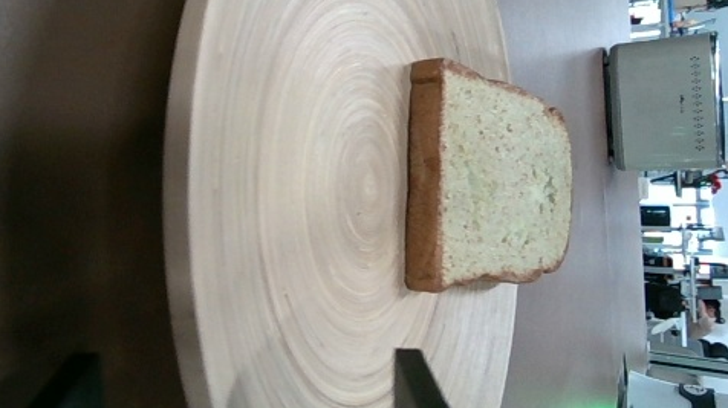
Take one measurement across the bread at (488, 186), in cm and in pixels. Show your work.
Real size ≈ 10.8 cm
Endpoints: (486, 280), (492, 80)
Apparent size = sqrt((492 - 486)^2 + (280 - 80)^2) = 200 px
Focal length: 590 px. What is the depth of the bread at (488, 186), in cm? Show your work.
Distance from the camera = focal length * real size / apparent size = 590 * 10.8 / 200 = 31.9 cm
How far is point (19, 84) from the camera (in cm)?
14.3
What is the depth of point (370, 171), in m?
0.27
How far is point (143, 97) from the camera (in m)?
0.18
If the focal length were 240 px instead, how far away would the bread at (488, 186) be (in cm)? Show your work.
Distance from the camera = focal length * real size / apparent size = 240 * 10.8 / 200 = 13.0 cm
